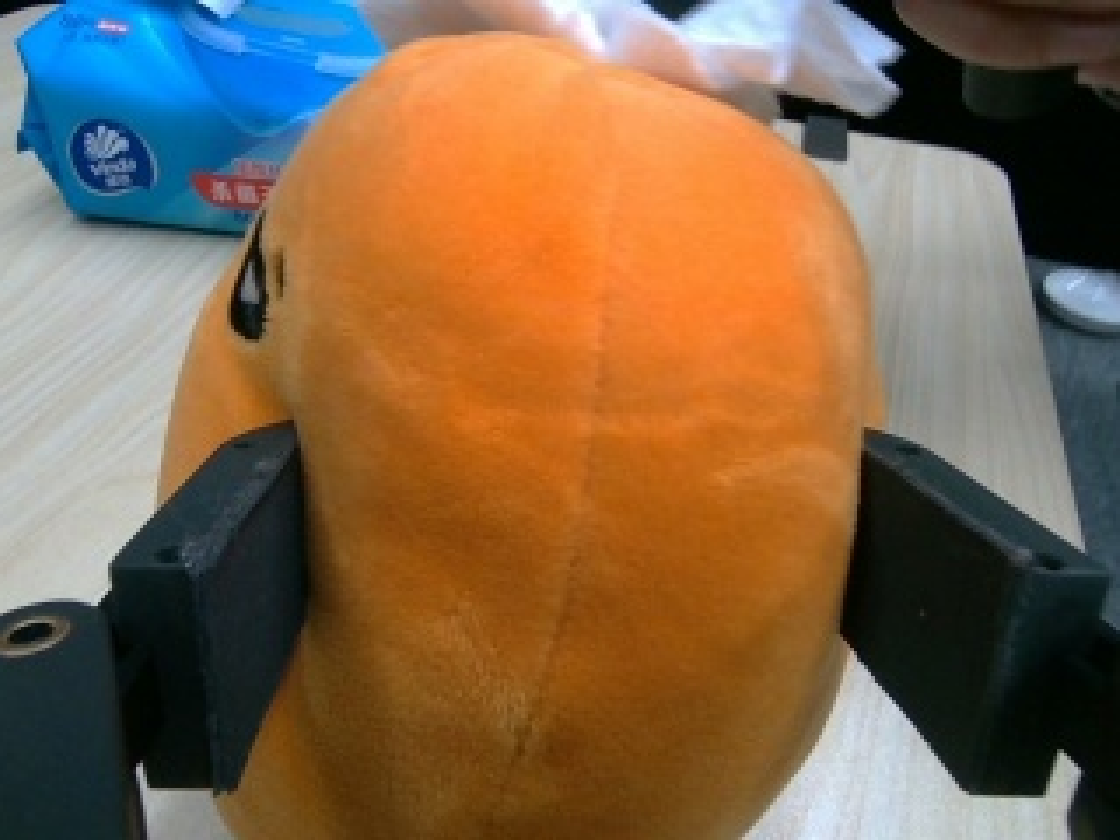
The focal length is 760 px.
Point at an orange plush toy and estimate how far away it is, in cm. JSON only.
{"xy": [540, 299], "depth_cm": 7.1}
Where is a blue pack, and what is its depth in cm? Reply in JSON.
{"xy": [180, 92], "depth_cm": 26.1}
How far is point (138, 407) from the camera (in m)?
0.230
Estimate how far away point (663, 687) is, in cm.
7.4
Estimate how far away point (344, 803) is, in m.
0.081
